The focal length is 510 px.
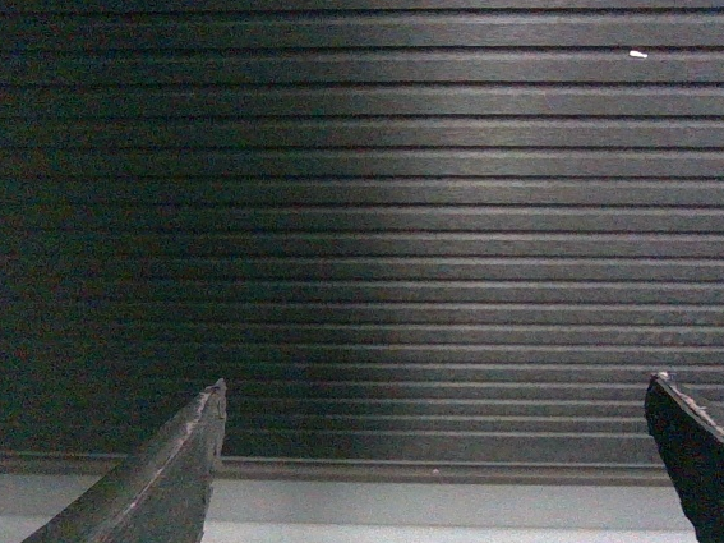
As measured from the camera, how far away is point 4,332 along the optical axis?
469 millimetres

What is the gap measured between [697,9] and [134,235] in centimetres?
43.4

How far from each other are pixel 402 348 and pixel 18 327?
0.342 m

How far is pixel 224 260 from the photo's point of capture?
425 mm

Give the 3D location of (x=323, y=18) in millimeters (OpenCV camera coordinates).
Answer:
(-25, -167, 343)

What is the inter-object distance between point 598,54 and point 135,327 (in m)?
0.424

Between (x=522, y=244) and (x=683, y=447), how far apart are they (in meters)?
0.336

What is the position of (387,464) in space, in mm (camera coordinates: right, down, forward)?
(26, 196, 516)

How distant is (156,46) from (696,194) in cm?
40.4

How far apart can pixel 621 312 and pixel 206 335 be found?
14.22 inches

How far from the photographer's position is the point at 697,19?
1.079 feet

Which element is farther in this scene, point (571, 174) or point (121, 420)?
point (121, 420)

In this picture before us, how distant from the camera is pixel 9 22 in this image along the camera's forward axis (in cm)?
35.7

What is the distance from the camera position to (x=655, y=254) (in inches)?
15.82

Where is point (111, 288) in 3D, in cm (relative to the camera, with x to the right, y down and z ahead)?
(-21.2, 1.4, 44.2)

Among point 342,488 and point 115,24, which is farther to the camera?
point 342,488

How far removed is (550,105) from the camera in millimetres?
356

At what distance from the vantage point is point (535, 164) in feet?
1.230

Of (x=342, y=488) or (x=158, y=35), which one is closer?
(x=158, y=35)

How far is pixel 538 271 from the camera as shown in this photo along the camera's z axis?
1.361ft

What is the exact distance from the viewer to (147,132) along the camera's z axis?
1.252 ft
